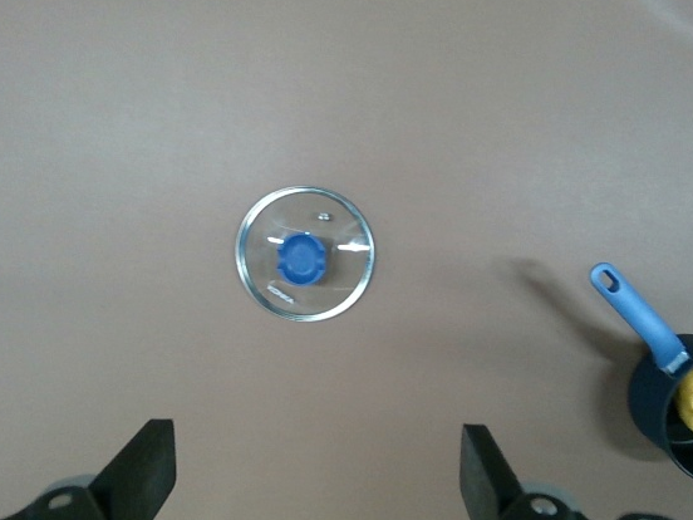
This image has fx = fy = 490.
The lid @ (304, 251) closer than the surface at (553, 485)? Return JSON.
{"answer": true}
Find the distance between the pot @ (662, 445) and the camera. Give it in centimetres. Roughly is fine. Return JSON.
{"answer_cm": 58}
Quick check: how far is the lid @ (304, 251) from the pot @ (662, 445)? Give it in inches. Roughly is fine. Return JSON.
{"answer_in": 19}
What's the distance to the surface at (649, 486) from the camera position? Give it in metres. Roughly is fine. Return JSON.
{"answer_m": 0.66}
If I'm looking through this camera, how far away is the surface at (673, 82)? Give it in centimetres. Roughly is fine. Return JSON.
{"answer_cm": 60}
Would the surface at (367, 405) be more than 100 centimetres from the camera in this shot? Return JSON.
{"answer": false}
